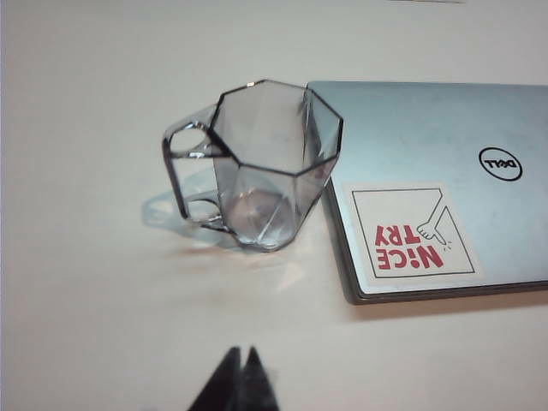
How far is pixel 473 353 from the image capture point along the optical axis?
270 millimetres

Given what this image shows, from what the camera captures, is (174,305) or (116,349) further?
(174,305)

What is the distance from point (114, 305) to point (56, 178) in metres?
0.12

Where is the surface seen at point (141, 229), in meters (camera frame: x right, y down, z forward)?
(-0.105, 0.017, 0.294)

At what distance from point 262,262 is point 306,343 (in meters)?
0.07

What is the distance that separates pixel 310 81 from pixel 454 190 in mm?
172

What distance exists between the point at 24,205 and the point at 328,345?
9.65 inches

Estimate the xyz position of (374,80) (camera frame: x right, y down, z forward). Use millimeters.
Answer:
(105, -142, 439)

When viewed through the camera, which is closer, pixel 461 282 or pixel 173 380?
pixel 173 380

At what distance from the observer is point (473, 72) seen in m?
0.47

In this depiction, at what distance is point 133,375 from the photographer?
0.24 m

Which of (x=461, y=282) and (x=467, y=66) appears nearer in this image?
(x=461, y=282)

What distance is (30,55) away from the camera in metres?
0.39

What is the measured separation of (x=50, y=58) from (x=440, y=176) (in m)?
0.39

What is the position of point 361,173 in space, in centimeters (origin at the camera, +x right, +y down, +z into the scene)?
(6.8, -2.8, 32.6)

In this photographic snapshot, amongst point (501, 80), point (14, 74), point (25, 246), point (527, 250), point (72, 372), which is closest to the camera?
point (72, 372)

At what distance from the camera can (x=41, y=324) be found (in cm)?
24.6

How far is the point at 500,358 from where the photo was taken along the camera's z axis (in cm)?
27.0

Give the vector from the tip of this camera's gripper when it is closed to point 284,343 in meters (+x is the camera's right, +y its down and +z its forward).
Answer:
(0.012, 0.053, 0.163)

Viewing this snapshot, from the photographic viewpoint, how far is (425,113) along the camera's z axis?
38.2cm

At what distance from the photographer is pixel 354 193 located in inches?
12.30

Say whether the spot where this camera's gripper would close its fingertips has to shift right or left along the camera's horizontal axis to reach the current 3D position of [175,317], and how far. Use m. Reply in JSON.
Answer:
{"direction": "left", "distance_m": 0.061}

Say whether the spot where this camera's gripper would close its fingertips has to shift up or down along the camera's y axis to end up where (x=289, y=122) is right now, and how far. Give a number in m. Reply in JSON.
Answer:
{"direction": "up", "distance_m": 0.096}

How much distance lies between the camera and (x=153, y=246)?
0.29 meters

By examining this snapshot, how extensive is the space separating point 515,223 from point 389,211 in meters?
0.10

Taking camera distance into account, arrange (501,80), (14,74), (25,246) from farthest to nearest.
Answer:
(501,80)
(14,74)
(25,246)

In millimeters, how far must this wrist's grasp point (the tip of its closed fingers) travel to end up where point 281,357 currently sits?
169
